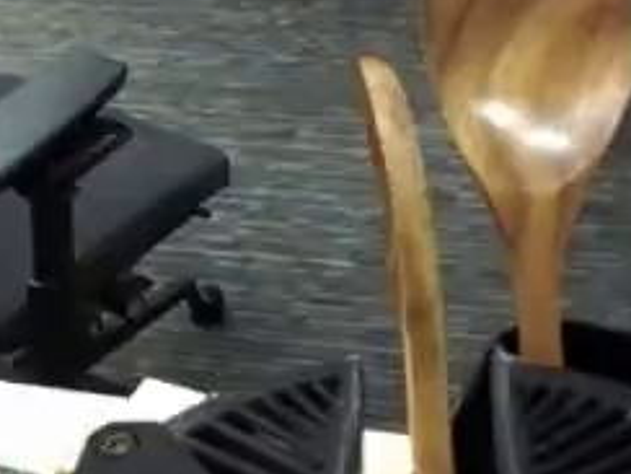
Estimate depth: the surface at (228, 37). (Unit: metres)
Looking through the camera, the surface at (228, 37) is about 2.713m away.
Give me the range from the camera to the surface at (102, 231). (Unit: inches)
The distance from the camera to the surface at (102, 231) is 46.4in.
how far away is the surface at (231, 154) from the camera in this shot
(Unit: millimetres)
The depth of the surface at (231, 154) is 2274mm.
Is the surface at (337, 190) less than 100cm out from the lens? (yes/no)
No
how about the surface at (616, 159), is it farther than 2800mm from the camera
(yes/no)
No
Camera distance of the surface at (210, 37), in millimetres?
From the lens, the surface at (210, 37) is about 2719mm away.
